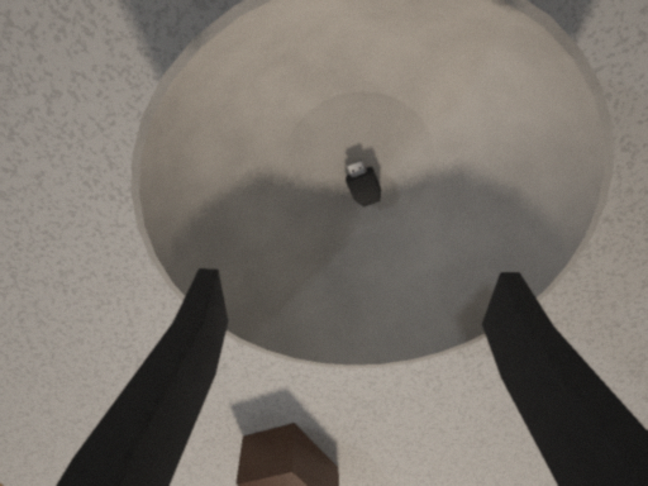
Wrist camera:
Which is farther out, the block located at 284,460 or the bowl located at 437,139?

The block.

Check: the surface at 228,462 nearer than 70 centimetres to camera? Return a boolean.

True

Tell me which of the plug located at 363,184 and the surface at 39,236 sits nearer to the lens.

The plug located at 363,184.

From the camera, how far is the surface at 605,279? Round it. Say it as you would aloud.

Twenty-seven centimetres.

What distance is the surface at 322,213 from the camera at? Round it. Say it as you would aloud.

Twenty-three centimetres.

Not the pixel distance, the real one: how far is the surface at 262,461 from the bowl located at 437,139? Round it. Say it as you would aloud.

Twenty-nine centimetres.

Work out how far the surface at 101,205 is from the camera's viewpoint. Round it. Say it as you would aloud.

Twenty-three centimetres.

